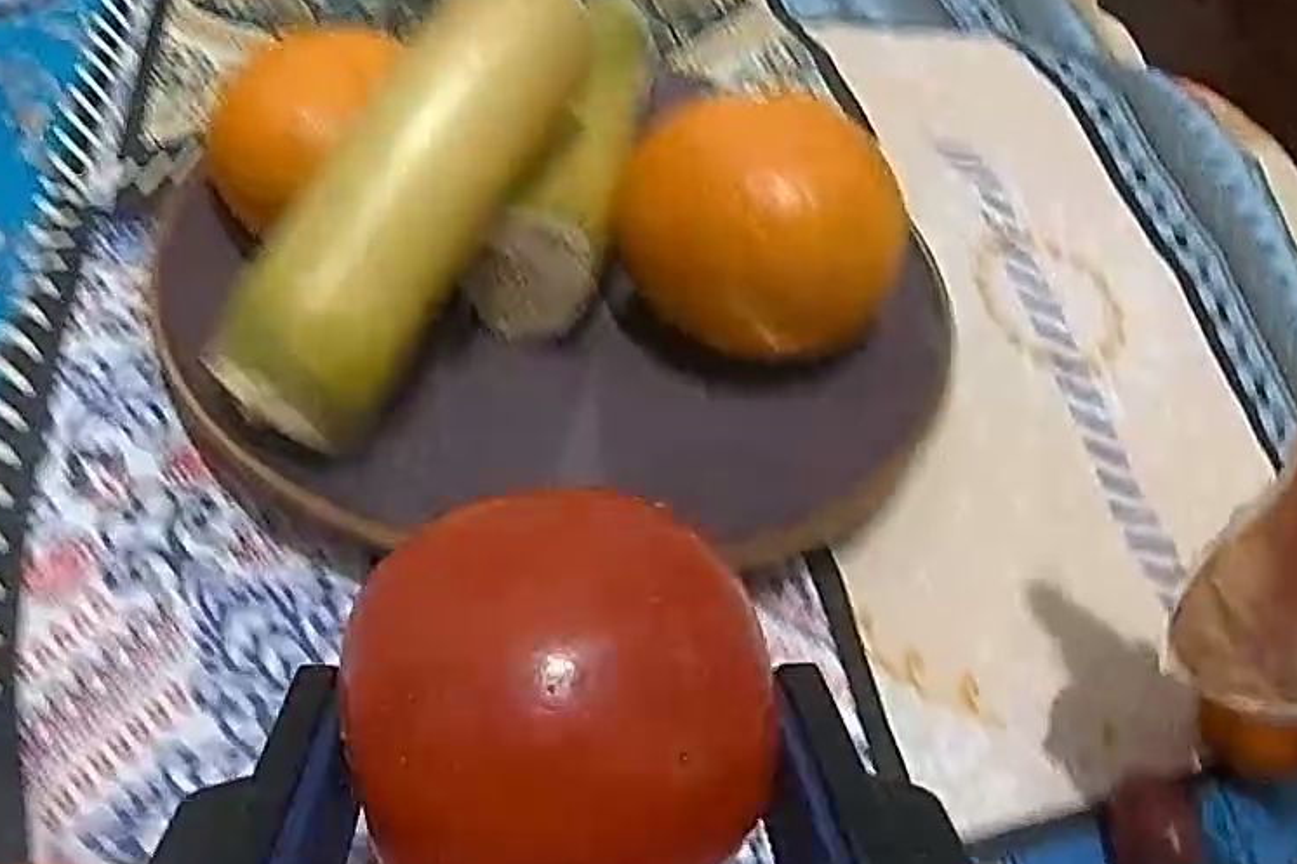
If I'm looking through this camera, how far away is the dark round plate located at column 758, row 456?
That's 23.5 centimetres.
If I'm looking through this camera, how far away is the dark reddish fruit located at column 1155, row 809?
That's 19.0 centimetres.
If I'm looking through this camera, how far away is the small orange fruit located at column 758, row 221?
That's 22.8 centimetres.
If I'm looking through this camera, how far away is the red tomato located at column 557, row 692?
That's 9.2 centimetres.
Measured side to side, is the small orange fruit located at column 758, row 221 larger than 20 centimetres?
Nope
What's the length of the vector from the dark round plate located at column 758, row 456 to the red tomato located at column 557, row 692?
~15.0 centimetres
